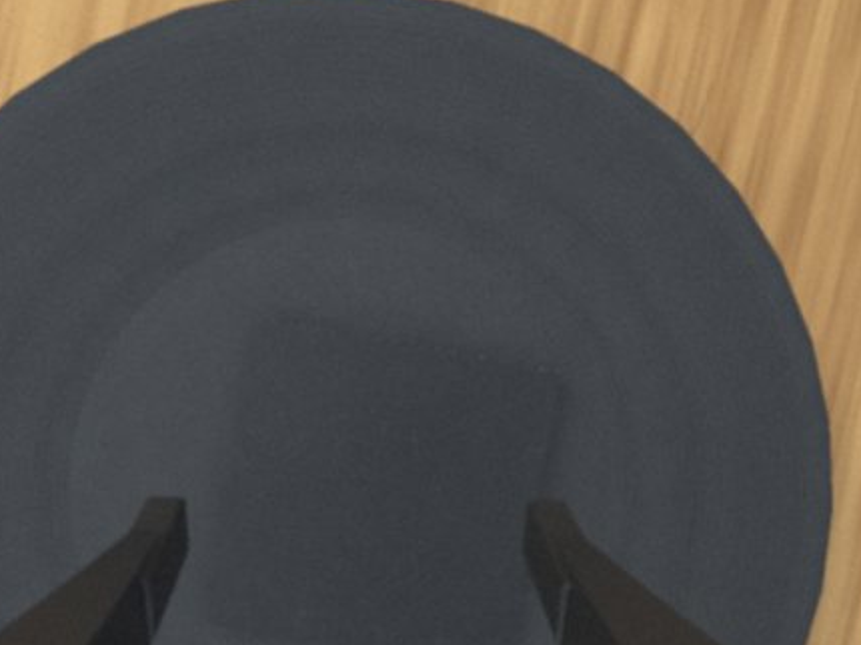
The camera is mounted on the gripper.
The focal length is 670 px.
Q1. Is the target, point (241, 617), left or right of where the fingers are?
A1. Left

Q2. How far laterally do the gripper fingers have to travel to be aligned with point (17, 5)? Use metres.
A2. 0.092 m left

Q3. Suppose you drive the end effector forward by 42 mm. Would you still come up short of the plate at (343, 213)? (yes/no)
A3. Yes

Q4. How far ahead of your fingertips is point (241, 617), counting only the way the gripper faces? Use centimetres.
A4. 4.6 cm

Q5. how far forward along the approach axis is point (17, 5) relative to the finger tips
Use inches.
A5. 3.8 in

